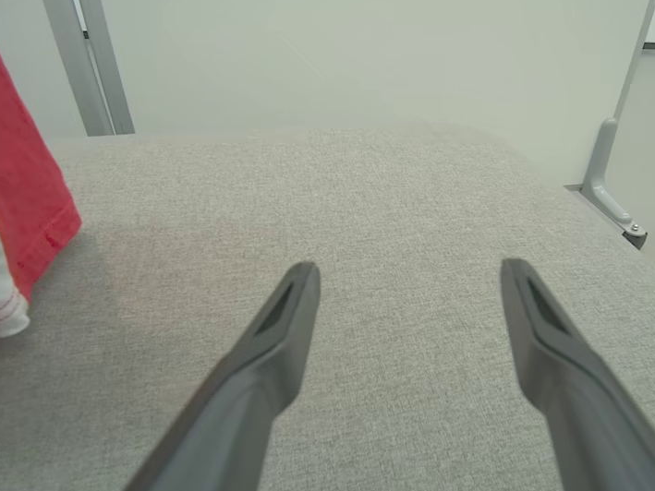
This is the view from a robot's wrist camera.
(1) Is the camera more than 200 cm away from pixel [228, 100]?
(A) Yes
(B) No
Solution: B
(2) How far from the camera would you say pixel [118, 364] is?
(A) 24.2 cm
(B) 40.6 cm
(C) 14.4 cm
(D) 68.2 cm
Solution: A
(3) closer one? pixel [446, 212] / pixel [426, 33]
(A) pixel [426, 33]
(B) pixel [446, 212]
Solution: B
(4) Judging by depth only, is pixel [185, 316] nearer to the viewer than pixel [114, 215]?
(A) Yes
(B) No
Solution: A
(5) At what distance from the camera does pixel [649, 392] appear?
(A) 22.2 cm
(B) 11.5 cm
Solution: A
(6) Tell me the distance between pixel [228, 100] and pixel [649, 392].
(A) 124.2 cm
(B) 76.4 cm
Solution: B
